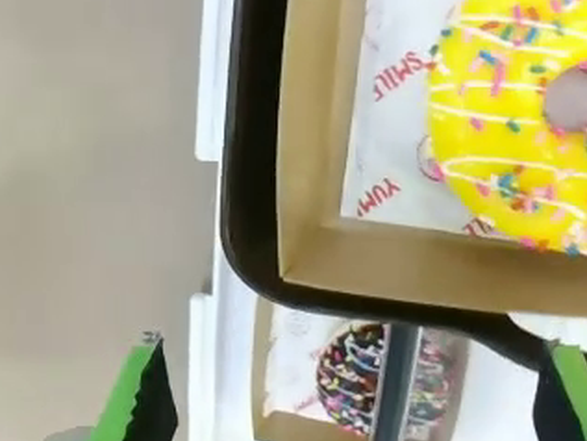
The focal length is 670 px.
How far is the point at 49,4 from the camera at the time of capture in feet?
1.457

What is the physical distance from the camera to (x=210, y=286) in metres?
0.488

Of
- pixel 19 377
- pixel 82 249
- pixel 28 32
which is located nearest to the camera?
pixel 28 32

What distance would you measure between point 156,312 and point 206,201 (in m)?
0.100

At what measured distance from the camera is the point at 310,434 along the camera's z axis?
1.607ft

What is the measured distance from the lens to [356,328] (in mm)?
444

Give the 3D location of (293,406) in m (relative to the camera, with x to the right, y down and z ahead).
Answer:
(0.000, 0.141, 0.500)

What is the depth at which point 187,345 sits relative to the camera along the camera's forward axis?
507 mm

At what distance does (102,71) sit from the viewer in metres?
0.452

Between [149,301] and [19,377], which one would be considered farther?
[19,377]

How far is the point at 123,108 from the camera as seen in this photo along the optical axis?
45.8 cm

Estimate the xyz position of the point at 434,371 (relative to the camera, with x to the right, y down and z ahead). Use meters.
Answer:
(0.093, 0.101, 0.435)

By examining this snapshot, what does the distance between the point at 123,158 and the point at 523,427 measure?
0.357 m

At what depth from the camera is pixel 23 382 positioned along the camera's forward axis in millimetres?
551

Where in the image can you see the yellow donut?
(576, 102)

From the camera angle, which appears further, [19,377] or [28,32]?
[19,377]

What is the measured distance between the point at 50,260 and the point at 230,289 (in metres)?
0.150

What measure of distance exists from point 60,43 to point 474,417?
407mm
